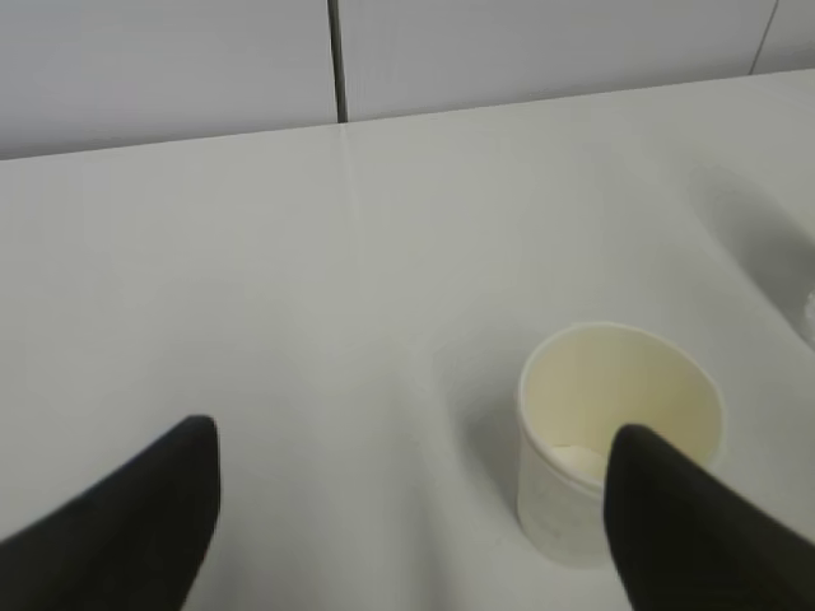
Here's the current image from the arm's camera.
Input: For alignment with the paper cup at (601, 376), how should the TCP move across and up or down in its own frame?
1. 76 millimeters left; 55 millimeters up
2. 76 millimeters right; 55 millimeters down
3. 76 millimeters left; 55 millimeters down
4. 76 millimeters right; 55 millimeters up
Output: 2. 76 millimeters right; 55 millimeters down
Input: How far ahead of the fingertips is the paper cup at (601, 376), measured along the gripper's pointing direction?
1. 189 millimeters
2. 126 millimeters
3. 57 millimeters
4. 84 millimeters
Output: 2. 126 millimeters
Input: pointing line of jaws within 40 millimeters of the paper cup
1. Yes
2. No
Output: 2. No
